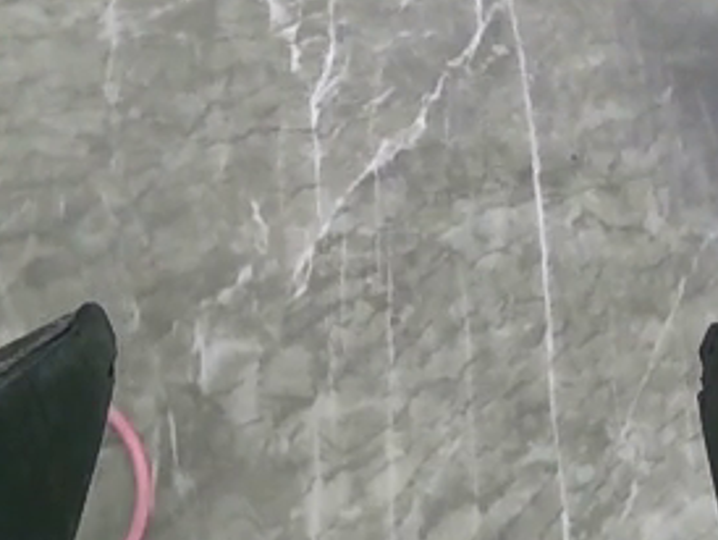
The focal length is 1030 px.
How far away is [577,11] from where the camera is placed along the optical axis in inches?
19.26

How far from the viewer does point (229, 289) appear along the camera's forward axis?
34.5 cm

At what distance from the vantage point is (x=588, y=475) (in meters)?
0.397

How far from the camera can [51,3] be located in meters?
0.347

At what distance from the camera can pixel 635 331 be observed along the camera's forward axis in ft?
1.430

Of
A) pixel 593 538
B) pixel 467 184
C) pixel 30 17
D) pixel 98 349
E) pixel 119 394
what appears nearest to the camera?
pixel 98 349

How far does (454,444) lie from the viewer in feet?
1.215

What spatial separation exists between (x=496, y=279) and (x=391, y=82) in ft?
0.294

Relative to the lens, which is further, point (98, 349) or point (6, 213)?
point (6, 213)

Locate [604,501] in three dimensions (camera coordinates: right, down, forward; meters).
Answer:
(0.095, 0.090, 0.396)

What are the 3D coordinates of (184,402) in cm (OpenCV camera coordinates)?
(-5.3, 4.1, 32.5)

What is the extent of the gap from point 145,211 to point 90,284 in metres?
0.032

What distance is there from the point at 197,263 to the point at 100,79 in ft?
0.228

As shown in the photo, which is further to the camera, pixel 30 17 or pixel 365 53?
pixel 365 53

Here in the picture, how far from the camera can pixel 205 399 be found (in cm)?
32.9

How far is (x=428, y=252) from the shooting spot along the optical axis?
0.392 m

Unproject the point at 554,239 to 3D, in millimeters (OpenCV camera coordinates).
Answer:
(83, -13, 429)

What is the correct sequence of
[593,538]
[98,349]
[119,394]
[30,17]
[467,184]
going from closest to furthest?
[98,349], [119,394], [30,17], [593,538], [467,184]

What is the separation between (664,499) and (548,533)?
6.4cm

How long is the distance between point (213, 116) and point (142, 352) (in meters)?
0.090

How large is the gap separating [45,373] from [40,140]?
215 mm

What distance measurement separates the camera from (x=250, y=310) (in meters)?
0.347

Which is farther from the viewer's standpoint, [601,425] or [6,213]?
[601,425]
